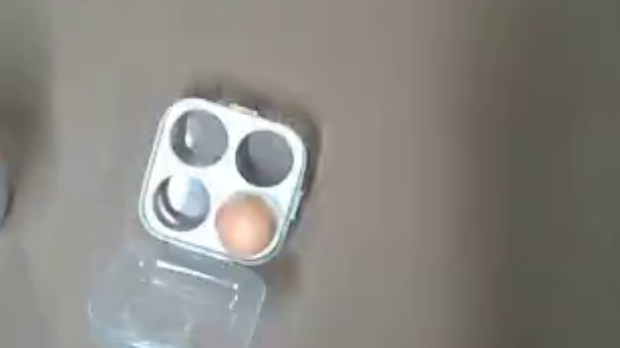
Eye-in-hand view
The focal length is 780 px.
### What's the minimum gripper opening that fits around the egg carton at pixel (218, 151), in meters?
roughly 0.108 m

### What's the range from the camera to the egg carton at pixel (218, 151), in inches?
roughly 21.7 in

